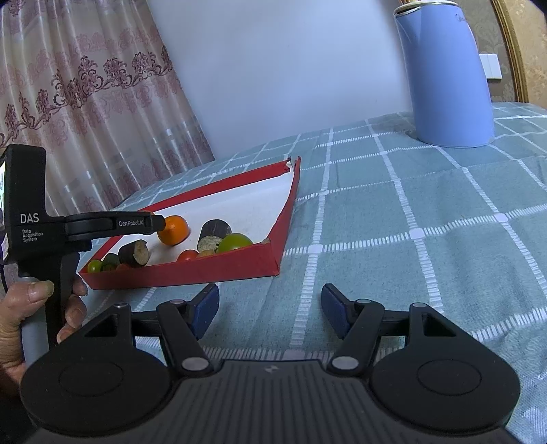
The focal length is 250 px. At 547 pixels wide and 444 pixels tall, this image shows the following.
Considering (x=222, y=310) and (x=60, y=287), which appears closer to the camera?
(x=60, y=287)

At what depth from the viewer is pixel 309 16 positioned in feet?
2.517

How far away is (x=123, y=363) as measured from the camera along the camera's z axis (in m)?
0.051

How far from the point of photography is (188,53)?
1.103 metres

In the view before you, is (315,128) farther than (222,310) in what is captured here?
Yes

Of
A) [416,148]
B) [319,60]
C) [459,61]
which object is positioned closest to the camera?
[459,61]

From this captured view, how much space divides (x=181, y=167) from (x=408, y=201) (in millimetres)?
1349

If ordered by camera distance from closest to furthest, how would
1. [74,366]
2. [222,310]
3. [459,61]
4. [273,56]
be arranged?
[74,366]
[222,310]
[459,61]
[273,56]

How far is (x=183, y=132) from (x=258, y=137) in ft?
1.550

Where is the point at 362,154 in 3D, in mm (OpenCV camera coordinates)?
(145, -115, 372)

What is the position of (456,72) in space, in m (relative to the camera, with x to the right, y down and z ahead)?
(0.255, -0.212, 0.231)

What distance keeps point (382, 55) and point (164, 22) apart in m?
1.189

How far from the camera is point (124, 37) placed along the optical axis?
0.944 meters

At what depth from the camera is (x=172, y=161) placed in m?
1.323

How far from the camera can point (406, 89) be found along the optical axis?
2.573ft

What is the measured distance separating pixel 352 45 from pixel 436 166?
2.712 ft

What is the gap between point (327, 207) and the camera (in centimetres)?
27.4

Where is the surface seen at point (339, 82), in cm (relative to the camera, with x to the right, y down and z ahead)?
(28.5, -59.7, 90.1)

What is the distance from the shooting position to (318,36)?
2.665ft

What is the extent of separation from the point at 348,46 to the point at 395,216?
3.026 feet

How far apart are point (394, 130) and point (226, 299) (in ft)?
1.429

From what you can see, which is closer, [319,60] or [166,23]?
[319,60]

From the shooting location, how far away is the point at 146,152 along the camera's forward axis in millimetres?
1159
